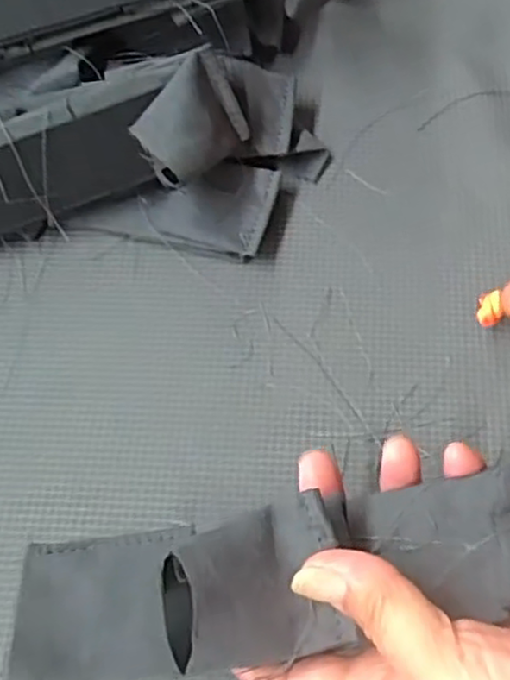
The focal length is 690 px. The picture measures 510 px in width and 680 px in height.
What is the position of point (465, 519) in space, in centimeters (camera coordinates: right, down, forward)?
(6.8, 5.7, 21.8)

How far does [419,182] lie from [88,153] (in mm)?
158

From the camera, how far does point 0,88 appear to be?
34.9cm

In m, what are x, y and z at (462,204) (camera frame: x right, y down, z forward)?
(0.103, -0.067, 0.326)

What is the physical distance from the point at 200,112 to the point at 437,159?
4.78 inches

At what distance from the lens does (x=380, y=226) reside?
0.330m

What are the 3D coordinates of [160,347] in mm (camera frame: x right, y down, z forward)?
(-41, 2, 331)

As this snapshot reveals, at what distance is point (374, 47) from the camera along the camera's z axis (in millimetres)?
370

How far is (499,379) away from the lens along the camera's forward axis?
0.294 metres

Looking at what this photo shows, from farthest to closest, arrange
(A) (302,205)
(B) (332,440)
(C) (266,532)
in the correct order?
(A) (302,205) > (B) (332,440) > (C) (266,532)

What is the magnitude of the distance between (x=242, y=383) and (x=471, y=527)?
130 mm

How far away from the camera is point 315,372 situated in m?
0.310

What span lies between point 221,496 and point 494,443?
4.57 inches

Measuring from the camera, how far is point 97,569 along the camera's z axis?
9.40 inches

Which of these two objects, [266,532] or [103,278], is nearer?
[266,532]

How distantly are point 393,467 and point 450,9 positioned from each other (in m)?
0.281

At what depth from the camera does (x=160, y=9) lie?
1.076ft

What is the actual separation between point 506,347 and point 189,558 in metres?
0.170

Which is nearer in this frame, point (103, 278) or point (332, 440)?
point (332, 440)

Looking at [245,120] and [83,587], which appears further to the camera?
[245,120]

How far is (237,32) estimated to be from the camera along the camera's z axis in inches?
14.16

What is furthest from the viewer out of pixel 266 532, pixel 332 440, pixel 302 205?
pixel 302 205

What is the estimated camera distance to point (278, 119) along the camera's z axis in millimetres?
338
